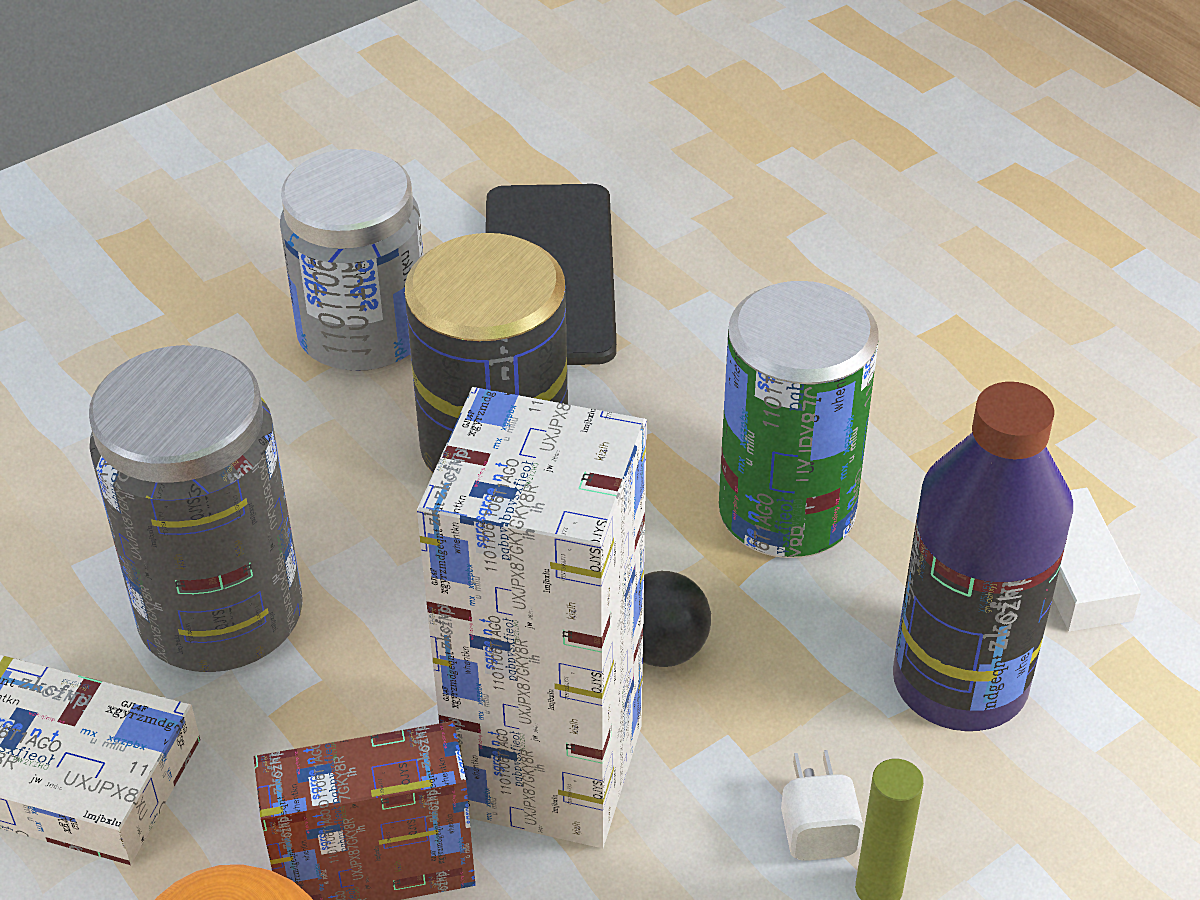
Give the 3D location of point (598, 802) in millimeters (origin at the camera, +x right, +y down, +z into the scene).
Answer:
(-1, 142, 806)

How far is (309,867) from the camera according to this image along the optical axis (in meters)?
0.78

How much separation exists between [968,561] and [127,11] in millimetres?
1896

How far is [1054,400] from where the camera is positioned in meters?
1.02

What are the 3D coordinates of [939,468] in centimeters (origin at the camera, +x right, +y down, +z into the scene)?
(13.7, 0.7, 80.6)

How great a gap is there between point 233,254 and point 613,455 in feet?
1.45

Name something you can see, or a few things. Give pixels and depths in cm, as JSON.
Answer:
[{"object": "jar", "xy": [350, 256], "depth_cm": 97.4}, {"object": "box", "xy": [369, 815], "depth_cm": 76.7}]

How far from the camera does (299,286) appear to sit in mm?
999

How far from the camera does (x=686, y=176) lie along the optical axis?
1.15 metres

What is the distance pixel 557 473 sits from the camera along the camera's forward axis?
0.72 meters

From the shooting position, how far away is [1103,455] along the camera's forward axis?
0.99m

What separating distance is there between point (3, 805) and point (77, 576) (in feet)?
0.47

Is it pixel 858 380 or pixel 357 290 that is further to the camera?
pixel 357 290

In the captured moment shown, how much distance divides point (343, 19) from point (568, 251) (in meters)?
1.44

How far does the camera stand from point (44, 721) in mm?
844

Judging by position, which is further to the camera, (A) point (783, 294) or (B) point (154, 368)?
(A) point (783, 294)

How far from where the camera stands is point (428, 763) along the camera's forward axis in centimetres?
77.0

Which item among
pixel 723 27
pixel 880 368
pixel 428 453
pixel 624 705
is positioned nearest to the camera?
pixel 624 705
